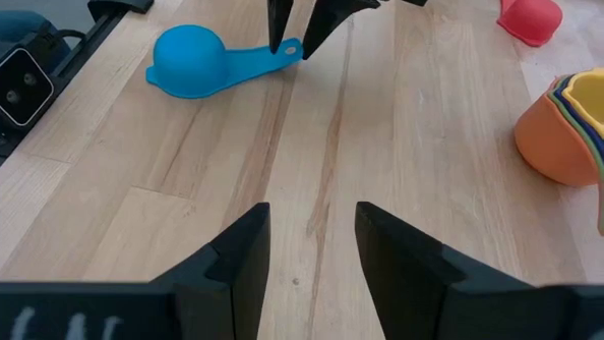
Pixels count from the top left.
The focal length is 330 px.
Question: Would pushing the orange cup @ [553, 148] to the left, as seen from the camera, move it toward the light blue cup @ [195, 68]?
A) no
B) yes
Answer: B)

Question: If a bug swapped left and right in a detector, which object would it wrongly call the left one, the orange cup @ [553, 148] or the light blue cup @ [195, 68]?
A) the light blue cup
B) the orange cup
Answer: B)

